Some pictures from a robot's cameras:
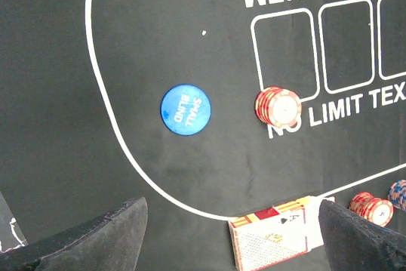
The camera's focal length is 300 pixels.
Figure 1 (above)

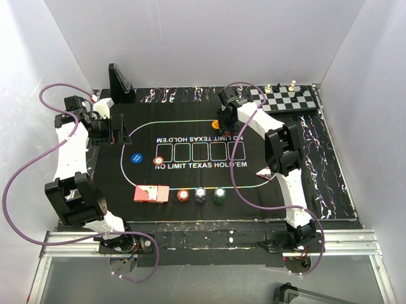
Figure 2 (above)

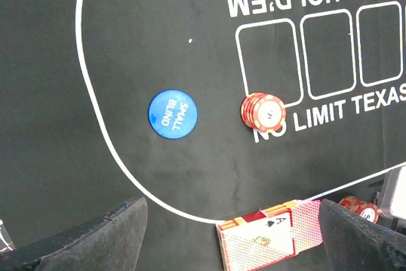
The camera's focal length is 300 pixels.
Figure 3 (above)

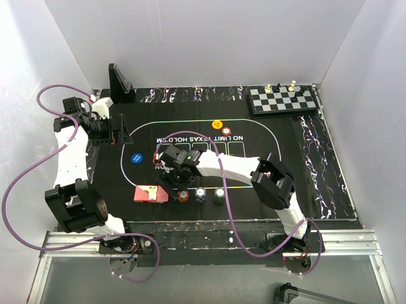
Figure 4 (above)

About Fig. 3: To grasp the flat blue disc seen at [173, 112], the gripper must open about 0.05 meters.
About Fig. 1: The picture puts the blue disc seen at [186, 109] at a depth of 0.29 meters.
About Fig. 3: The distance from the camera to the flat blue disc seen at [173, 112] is 0.30 meters.
